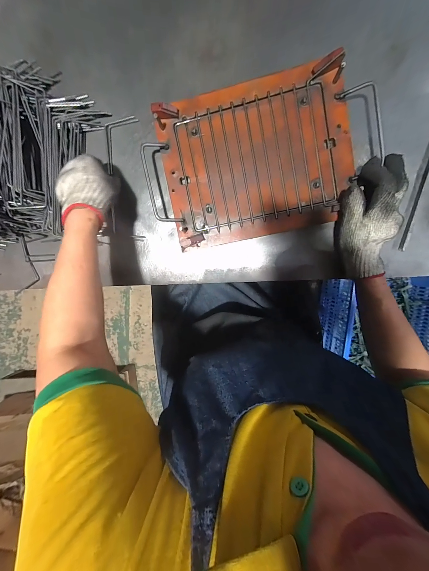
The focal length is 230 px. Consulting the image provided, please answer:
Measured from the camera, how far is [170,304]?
54.1cm

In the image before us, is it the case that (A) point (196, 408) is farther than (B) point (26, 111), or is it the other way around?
(B) point (26, 111)

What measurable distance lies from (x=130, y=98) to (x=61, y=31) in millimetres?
166

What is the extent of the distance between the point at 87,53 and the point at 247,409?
618 millimetres

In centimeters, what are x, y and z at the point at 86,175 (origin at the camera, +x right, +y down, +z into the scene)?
(-18.5, -15.9, 32.8)

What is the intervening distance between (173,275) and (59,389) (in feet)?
0.840

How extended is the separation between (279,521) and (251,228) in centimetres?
35.7

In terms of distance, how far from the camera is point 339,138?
36.6 centimetres

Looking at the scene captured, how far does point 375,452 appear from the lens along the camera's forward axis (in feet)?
0.614

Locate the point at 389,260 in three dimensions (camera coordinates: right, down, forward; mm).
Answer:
(301, -43, 392)

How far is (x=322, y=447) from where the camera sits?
0.199 m

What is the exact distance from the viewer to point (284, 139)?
375mm

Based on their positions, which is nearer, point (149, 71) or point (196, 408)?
point (196, 408)

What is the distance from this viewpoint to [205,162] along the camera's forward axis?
391 millimetres

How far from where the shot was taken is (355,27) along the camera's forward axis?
1.202 feet

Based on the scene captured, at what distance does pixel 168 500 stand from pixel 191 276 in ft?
1.042

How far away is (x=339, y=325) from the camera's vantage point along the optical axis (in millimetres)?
895

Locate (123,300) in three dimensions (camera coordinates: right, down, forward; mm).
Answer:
(-476, 79, 1192)

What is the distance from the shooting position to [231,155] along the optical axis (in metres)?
0.385

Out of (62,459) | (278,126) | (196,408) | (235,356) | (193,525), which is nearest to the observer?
(193,525)

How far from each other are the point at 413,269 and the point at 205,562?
46.4 cm

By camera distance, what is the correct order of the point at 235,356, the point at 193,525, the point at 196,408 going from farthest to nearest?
the point at 235,356 → the point at 196,408 → the point at 193,525
